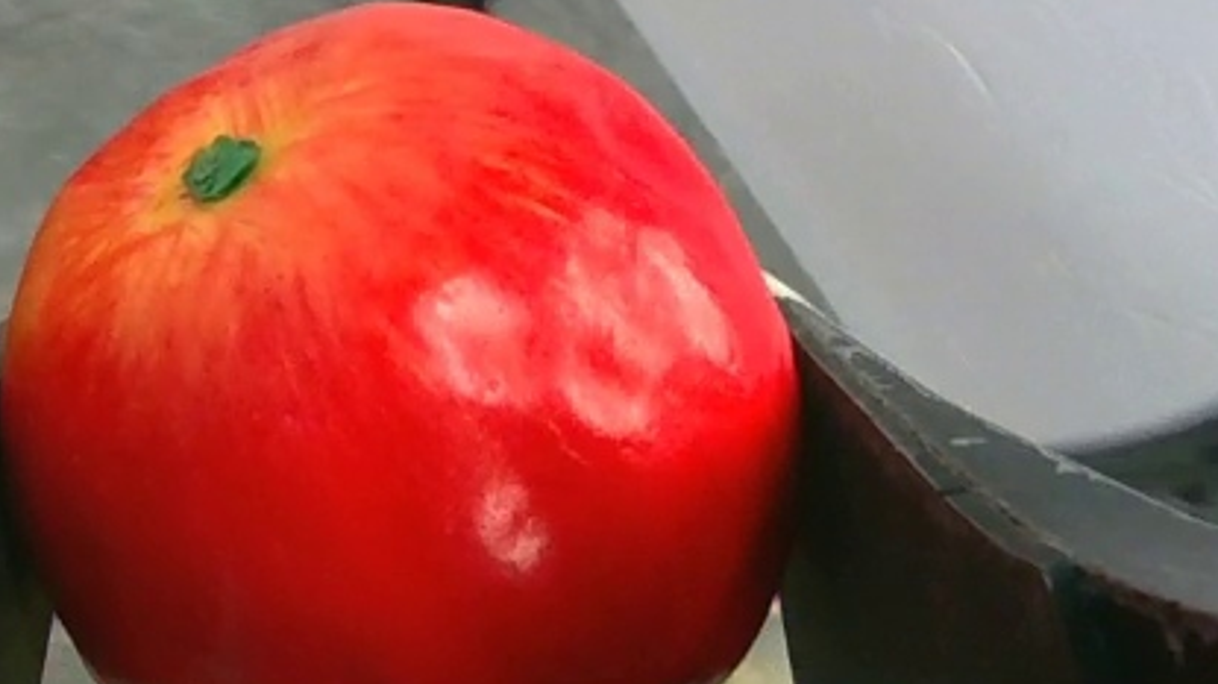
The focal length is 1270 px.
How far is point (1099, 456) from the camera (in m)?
0.35
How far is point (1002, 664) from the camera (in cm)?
8.0
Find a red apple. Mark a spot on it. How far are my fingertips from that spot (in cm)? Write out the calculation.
Where the fingertips would meet: pixel (417, 324), depth ≈ 14.9 cm
Red apple: pixel (403, 430), depth ≈ 9.3 cm
Forward = object depth - fingertip depth = 9.3 - 14.9 = -5.6 cm
Right of the fingertips ≈ 0.0 cm
Down from the fingertips ≈ 0.1 cm
Total distance = √(forward² + right² + down²) = √((-5.6)² + 0.0² + 0.1²) = 5.6 cm
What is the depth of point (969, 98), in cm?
84.7
